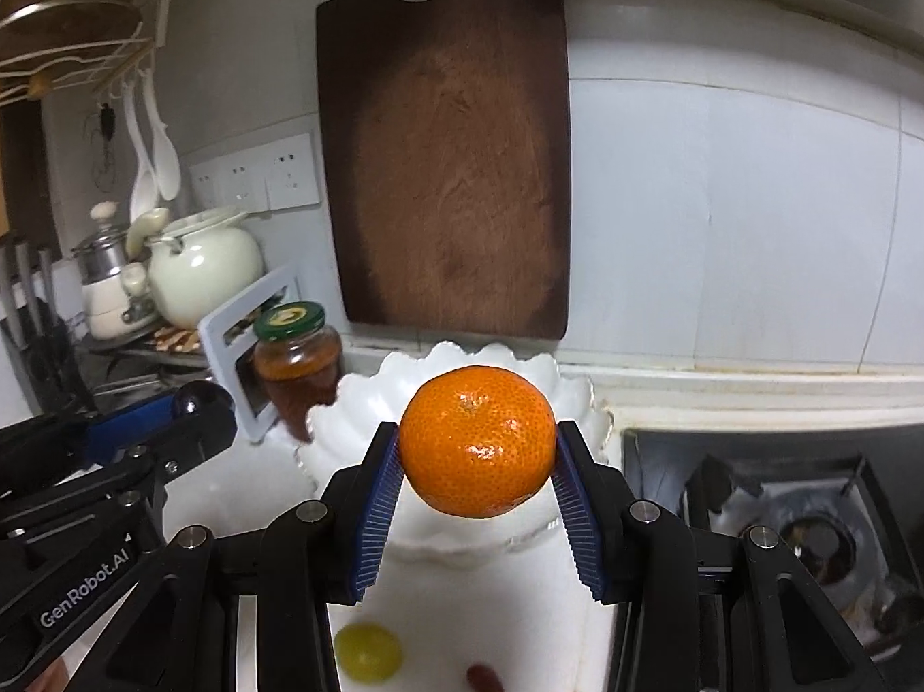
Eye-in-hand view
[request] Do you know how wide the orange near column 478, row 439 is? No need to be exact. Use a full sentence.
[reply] The true width of the orange near column 478, row 439 is 4 cm.
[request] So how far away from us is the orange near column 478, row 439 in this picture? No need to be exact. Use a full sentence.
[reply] The range from the camera to the orange near column 478, row 439 is 10 cm.
